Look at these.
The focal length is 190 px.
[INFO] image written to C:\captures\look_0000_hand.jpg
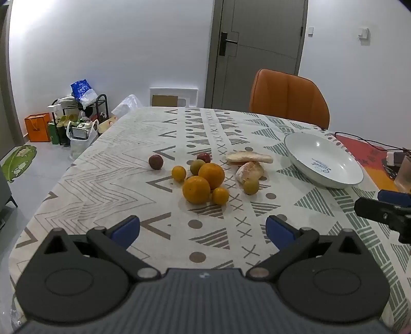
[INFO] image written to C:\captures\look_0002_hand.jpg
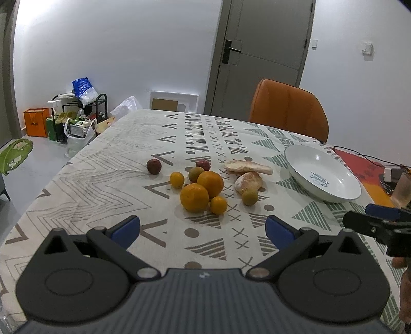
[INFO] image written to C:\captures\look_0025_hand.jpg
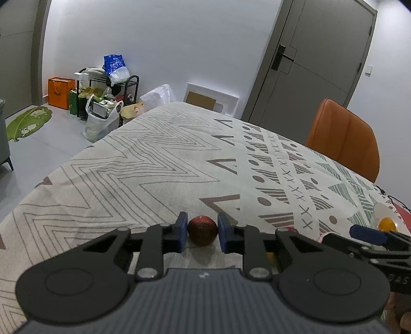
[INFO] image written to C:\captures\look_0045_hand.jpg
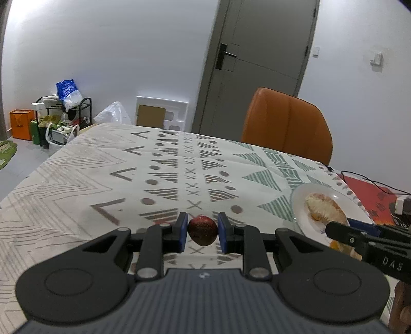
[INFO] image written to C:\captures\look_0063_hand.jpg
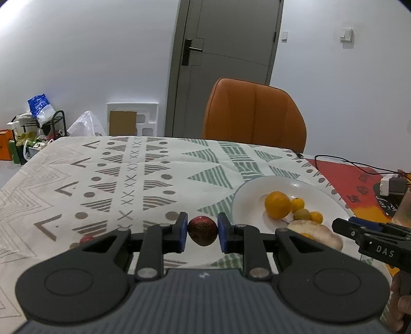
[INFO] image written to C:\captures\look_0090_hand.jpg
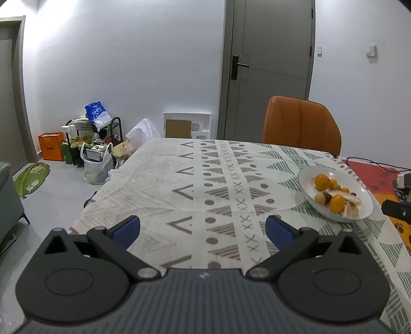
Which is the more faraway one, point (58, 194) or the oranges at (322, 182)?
Point (58, 194)
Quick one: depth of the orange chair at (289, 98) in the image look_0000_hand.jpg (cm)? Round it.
85 centimeters
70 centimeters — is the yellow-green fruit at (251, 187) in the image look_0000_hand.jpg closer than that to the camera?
Yes
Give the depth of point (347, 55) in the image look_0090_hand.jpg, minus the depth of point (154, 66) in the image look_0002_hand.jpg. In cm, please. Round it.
-62 centimeters
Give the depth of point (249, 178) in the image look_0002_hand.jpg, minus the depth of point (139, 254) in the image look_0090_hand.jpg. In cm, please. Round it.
8 centimeters
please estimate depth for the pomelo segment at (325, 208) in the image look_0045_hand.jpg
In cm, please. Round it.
19 centimeters
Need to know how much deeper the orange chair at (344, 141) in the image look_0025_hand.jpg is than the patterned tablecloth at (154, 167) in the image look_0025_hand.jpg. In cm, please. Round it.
44 centimeters
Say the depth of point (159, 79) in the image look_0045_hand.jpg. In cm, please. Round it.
147 centimeters
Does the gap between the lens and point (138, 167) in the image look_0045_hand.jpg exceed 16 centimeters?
Yes
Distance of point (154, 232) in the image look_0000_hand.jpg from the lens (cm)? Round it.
22 centimeters
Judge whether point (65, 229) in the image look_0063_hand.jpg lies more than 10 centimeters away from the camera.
Yes
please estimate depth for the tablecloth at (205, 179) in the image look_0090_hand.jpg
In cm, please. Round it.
42 centimeters
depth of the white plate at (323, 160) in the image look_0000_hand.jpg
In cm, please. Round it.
41 centimeters
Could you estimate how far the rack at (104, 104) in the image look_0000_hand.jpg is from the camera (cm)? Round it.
169 centimeters
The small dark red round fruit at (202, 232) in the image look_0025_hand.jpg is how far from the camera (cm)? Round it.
14 centimeters
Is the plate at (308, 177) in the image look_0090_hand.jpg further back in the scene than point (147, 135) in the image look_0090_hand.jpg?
No
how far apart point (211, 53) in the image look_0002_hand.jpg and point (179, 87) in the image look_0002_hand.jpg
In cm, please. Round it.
44 centimeters
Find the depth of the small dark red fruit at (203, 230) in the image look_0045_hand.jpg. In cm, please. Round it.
13 centimeters
